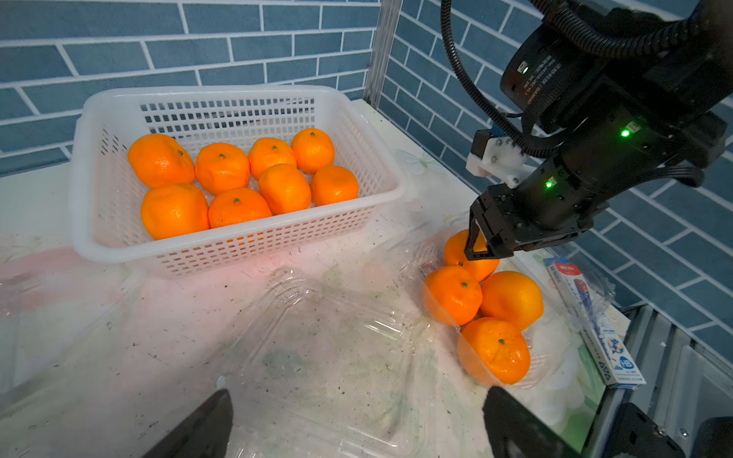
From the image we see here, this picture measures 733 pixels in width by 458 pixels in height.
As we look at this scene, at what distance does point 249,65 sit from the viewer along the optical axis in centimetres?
48.2

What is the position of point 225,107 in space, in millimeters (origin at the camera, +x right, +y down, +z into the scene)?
(-206, -198, 399)

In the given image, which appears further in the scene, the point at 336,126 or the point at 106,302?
the point at 336,126

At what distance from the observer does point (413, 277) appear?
0.39m

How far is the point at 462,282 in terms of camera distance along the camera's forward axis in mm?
320

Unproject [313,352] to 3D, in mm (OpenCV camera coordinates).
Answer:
(-52, 118, 300)

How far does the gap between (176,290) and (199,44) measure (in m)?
0.37

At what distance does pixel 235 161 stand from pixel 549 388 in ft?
1.68

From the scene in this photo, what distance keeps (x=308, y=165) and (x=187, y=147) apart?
18.6cm

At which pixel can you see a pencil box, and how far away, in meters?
[595,324], 0.392 meters

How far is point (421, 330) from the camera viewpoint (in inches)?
13.47

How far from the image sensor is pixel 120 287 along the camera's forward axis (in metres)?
0.30

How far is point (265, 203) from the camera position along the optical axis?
0.34m

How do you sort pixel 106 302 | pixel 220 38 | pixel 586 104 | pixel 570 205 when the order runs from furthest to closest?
pixel 220 38, pixel 106 302, pixel 570 205, pixel 586 104

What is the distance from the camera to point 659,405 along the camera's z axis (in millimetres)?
347

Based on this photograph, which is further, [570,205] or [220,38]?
[220,38]

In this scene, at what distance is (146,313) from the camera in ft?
0.95

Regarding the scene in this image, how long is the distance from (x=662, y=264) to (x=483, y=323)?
0.38m
